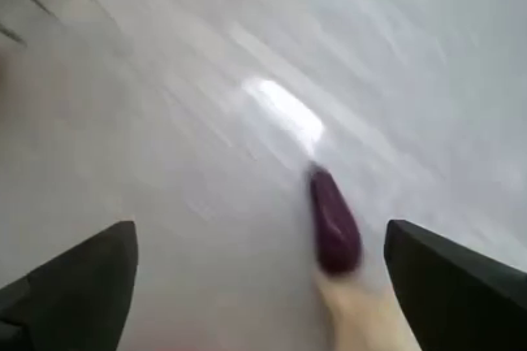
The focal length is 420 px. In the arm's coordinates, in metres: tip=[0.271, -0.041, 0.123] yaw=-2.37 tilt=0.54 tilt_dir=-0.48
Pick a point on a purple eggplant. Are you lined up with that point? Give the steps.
Purple eggplant: at (337, 237)
Going straight down, the gripper lands at: (283, 238)
Error right in the image ≈ 0.029 m
Error up in the image ≈ 0.001 m
Image right, in the arm's axes = (cos(yaw), sin(yaw)) = (cos(-2.37), sin(-2.37)) = (-0.717, -0.697)
Image up, in the arm's axes = (-sin(yaw), cos(yaw)) = (0.697, -0.717)
Move = error right · image right + error up · image up = 0.029 · (-0.717, -0.697) + 0.001 · (0.697, -0.717) = (-0.020, -0.021) m
Goal = tip + move = (0.271, -0.041) + (-0.020, -0.021) = (0.251, -0.062) m
Length of the move = √((-0.020)² + (-0.021)²) = 0.029 m
Lined up (within 0.02 m)? 0.029 ≥ 0.02, so no
